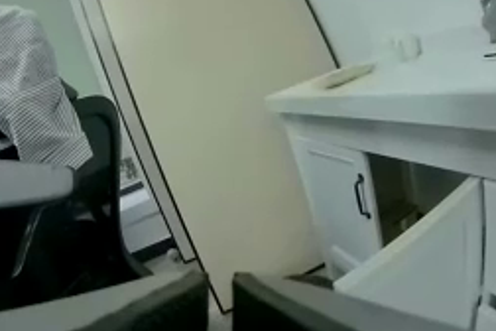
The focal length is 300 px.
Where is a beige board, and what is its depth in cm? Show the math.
Pixel: (207, 14)
Opposite edges: (146, 127), (329, 55)
Apparent size = √((329 − 146)² + (127 − 55)²) = 197 px
Physical size ≈ 85.4 cm
Distance = focal length × physical size / apparent size = 300 × 85.4 / 197 = 130.1 cm
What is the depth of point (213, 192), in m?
1.160
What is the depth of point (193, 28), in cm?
121.7
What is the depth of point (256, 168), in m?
1.187
